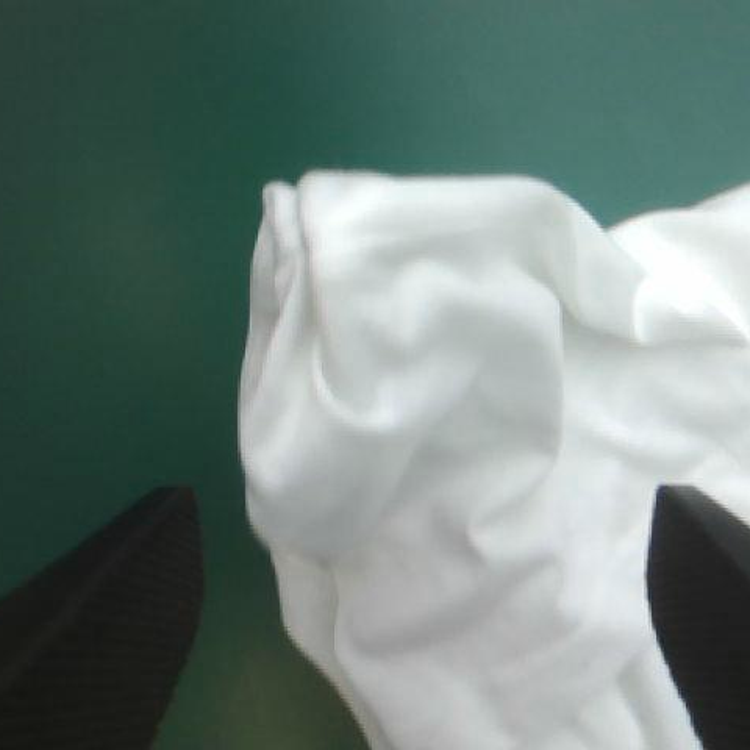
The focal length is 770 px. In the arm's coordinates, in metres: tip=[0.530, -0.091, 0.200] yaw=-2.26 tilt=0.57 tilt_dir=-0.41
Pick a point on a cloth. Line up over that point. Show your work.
Cloth: at (482, 374)
Where the gripper would land: (495, 510)
Error right in the image ≈ -0.001 m
Error up in the image ≈ 0.039 m
Image right, in the arm's axes = (cos(yaw), sin(yaw)) = (cos(-2.26), sin(-2.26)) = (-0.636, -0.772)
Image up, in the arm's axes = (-sin(yaw), cos(yaw)) = (0.772, -0.636)
Move = error right × image right + error up × image up = -0.001 × (-0.636, -0.772) + 0.039 × (0.772, -0.636) = (0.031, -0.024) m
New position = tip + move = (0.530, -0.091) + (0.031, -0.024) = (0.561, -0.115) m
Distance to move = √(0.031² + (-0.024)²) = 0.039 m
Lined up already (within 0.02 m)? 0.039 ≥ 0.02, so no
